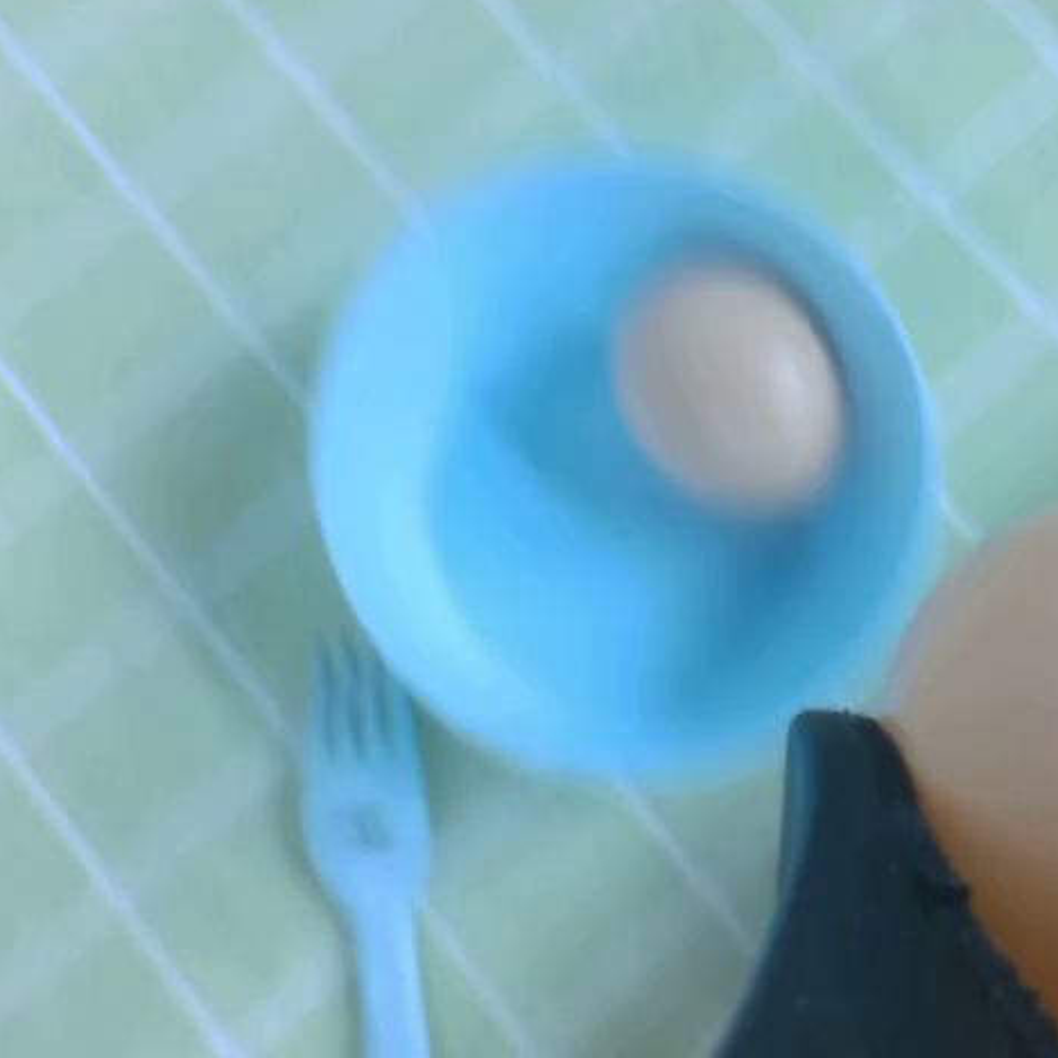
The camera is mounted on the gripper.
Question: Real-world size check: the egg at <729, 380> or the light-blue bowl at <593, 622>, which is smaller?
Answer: egg

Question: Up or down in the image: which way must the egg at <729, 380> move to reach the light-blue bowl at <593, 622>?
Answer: down

